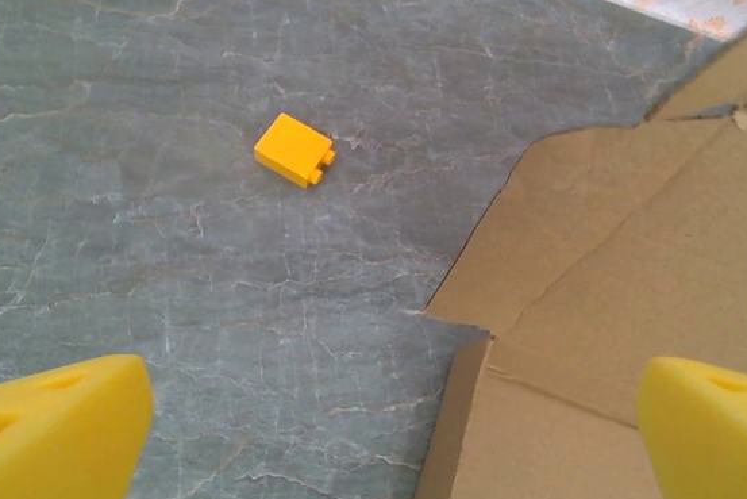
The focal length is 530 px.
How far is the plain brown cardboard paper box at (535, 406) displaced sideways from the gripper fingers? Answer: 3.2 inches to the right.
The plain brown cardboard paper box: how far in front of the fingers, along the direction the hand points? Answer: 5.9 inches.
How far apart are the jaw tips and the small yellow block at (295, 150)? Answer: 9.8 inches.
